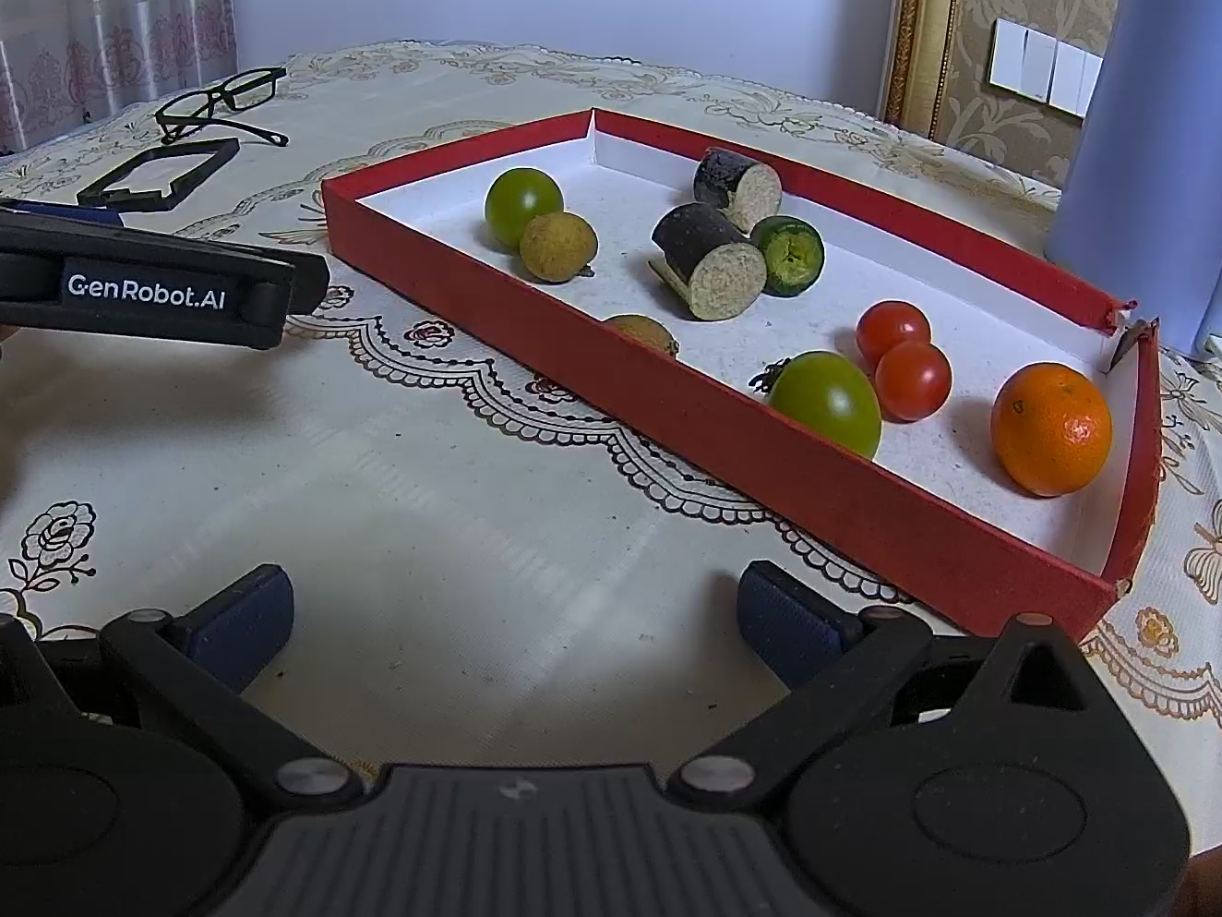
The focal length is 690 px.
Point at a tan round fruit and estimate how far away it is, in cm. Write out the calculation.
Position in the image: (557, 244)
Edges: (531, 219), (581, 270)
Apparent size = √((581 − 531)² + (270 − 219)²) = 71 px
Actual size ≈ 2.8 cm
Depth = focal length × actual size ÷ apparent size = 690 × 2.8 ÷ 71 = 27.2 cm
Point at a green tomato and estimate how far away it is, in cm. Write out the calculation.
Position in the image: (521, 194)
Edges: (490, 227), (549, 177)
Apparent size = √((549 − 490)² + (227 − 177)²) = 77 px
Actual size ≈ 3.3 cm
Depth = focal length × actual size ÷ apparent size = 690 × 3.3 ÷ 77 = 29.6 cm
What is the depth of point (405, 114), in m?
0.503
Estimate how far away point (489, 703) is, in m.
0.134
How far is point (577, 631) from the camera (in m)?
0.149
